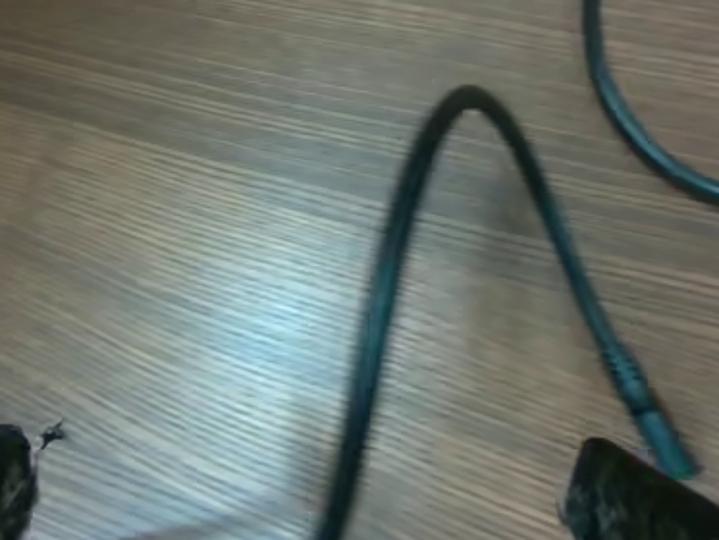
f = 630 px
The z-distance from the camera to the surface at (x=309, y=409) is 0.205m.
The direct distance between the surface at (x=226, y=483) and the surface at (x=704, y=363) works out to 0.153m.
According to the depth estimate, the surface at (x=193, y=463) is 0.205m from the camera.
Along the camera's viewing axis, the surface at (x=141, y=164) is 0.226m out.
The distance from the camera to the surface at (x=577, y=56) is 0.218m.
